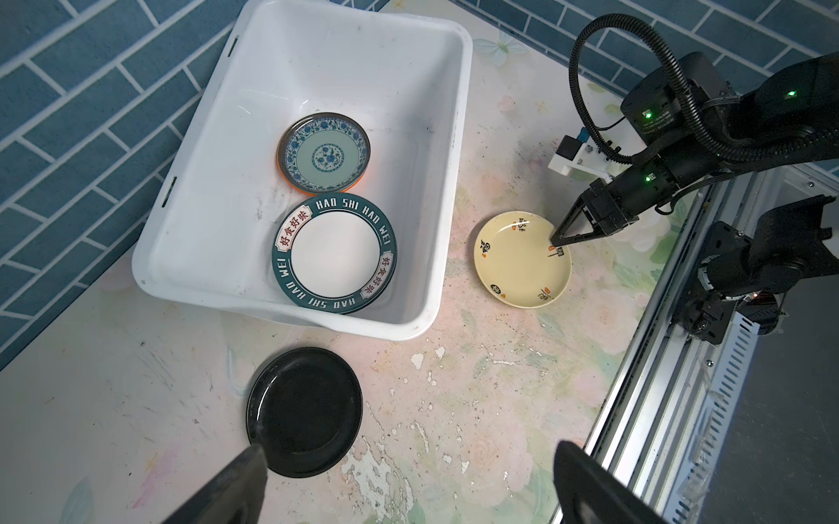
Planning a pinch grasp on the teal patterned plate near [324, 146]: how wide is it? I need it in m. Roughly 0.148 m.
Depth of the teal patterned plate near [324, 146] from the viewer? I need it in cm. I'd say 48.5 cm.
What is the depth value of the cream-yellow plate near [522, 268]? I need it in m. 0.467 m from the camera.
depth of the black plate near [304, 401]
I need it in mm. Somewhere near 396 mm.
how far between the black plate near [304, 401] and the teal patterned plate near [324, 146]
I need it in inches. Looks like 14.6 in.
